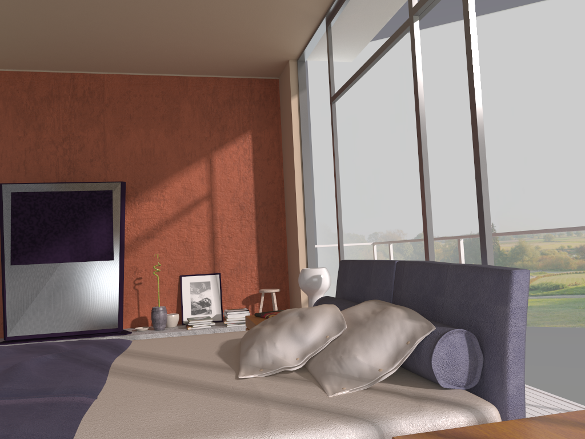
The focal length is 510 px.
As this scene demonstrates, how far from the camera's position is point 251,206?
19.7 feet

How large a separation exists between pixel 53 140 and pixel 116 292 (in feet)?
6.11

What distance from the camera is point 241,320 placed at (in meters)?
5.35

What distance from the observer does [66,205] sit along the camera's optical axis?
204 inches

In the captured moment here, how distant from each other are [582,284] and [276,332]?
2024 cm

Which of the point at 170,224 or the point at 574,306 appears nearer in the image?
the point at 170,224

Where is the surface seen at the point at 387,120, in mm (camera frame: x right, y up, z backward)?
(4212, 4390, -22569)

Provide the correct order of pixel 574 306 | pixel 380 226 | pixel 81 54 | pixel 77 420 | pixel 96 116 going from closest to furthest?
pixel 77 420, pixel 81 54, pixel 96 116, pixel 574 306, pixel 380 226

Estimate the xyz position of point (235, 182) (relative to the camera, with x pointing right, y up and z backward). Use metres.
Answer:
(-0.68, 0.44, -5.99)

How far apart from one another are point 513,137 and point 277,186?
55.8 feet

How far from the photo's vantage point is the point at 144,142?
19.0 ft

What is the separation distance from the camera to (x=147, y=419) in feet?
4.71

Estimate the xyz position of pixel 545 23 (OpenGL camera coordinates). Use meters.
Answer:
(9.91, 7.69, -19.85)

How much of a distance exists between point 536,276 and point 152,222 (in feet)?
58.8

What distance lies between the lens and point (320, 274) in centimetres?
333

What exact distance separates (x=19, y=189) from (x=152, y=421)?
4454mm

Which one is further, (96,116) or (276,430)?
(96,116)

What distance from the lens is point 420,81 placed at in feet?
9.72

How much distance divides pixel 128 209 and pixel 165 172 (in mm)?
581

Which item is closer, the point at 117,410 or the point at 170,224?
the point at 117,410

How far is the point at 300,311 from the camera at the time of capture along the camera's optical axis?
2.15 metres

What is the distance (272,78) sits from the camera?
619cm

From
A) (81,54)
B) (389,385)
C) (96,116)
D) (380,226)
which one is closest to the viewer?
(389,385)
